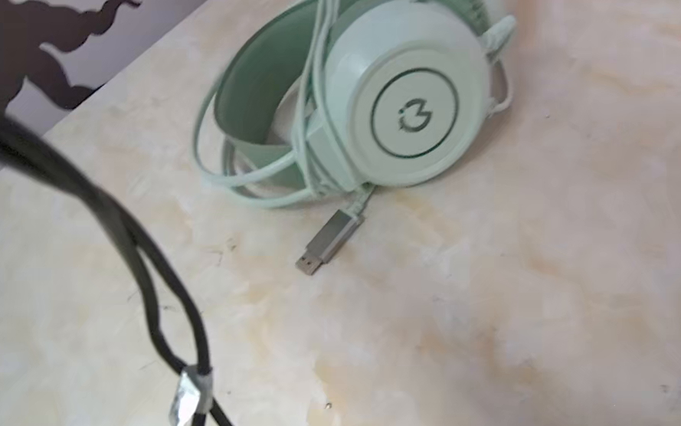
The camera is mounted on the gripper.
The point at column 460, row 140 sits 0.310 m from the camera.
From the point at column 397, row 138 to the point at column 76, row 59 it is 0.458 m.
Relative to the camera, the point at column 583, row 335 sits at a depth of 0.240 m.
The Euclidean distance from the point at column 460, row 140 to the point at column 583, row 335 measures 0.129 m.
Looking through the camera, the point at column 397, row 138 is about 0.300 m away.
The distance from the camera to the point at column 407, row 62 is 0.276 m.
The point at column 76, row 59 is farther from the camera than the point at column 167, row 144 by 0.147 m.
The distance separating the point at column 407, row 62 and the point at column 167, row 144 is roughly 0.266 m.
